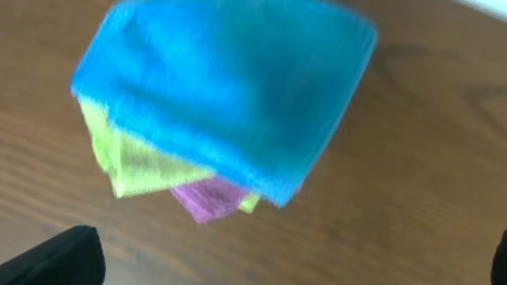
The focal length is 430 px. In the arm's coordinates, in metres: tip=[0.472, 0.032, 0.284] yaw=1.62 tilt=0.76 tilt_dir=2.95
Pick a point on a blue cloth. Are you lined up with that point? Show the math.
Blue cloth: at (222, 66)
Going straight down, the gripper lands at: (217, 227)
Error right in the image ≈ -0.010 m
Error up in the image ≈ 0.104 m
Image right, in the arm's axes = (cos(yaw), sin(yaw)) = (cos(1.62), sin(1.62)) = (-0.049, 0.999)
Image up, in the arm's axes = (-sin(yaw), cos(yaw)) = (-0.999, -0.049)
Move = error right * image right + error up * image up = -0.010 * (-0.049, 0.999) + 0.104 * (-0.999, -0.049) = (-0.103, -0.015) m
New position = tip + move = (0.472, 0.032) + (-0.103, -0.015) = (0.369, 0.017) m
Length of the move = sqrt((-0.103)^2 + (-0.015)^2) = 0.104 m
Lined up (within 0.02 m)? 0.104 >= 0.02, so no
